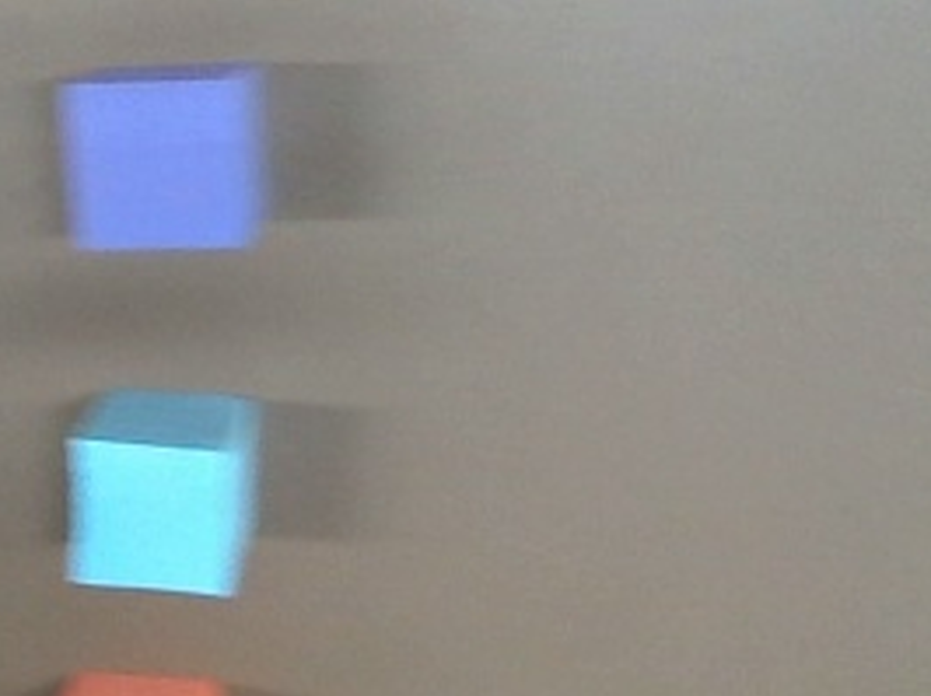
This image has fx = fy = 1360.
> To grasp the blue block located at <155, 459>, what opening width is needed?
0.069m
